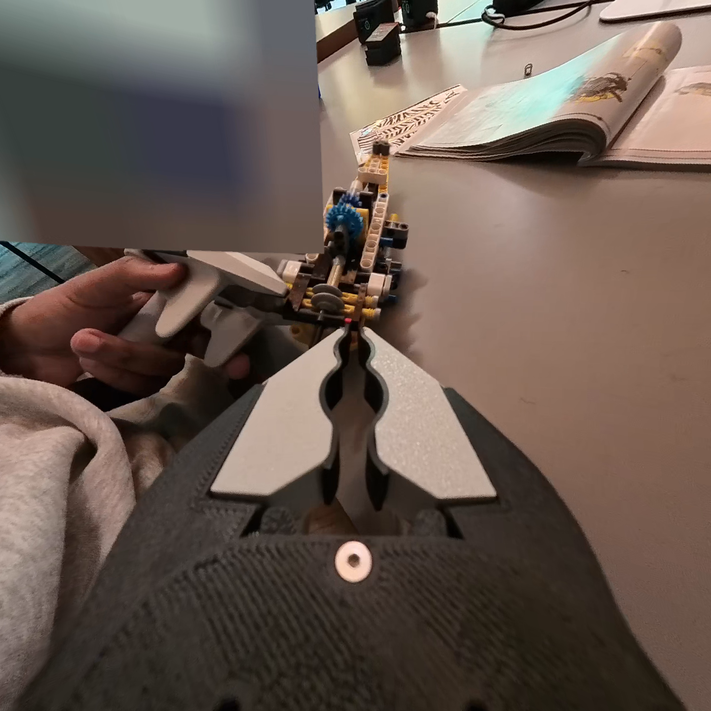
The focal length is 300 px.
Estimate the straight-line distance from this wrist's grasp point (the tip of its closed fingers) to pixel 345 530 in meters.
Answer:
0.10

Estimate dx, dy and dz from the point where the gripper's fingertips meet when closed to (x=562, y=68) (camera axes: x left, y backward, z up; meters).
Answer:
(-0.190, -0.121, 0.249)

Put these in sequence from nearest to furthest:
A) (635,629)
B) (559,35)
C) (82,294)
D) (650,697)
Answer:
(650,697)
(635,629)
(82,294)
(559,35)

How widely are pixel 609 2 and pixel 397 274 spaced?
493 mm

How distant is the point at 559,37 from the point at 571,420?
480mm

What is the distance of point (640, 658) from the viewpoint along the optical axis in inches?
1.71

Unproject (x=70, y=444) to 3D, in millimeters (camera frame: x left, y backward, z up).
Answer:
(134, -140, -42)

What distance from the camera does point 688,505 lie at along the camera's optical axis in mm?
106

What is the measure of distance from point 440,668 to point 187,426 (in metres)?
0.23

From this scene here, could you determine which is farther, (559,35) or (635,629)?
(559,35)

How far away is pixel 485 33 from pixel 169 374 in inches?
24.67

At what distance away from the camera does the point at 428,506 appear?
64 millimetres

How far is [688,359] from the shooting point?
0.429ft

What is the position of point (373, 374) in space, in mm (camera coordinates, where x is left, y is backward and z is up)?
(-6, -101, -6)

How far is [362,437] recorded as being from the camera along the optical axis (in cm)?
16.1

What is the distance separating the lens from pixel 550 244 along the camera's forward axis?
190 mm

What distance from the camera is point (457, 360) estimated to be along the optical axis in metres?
0.17

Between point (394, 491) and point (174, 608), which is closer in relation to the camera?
point (174, 608)

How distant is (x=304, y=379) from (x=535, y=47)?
51.3 cm

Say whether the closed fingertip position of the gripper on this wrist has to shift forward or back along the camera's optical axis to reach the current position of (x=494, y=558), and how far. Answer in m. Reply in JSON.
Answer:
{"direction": "back", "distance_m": 0.102}

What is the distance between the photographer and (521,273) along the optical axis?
0.18 meters

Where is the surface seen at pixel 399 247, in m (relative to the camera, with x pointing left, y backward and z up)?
(-0.029, -0.198, 0.072)

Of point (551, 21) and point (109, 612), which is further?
point (551, 21)

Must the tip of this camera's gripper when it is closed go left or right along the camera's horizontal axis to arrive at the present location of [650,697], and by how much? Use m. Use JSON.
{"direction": "right", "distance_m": 0.039}

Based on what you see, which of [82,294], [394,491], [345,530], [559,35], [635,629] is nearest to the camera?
[394,491]

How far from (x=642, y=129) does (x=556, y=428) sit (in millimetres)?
241

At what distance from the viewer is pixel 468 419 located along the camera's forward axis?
83mm
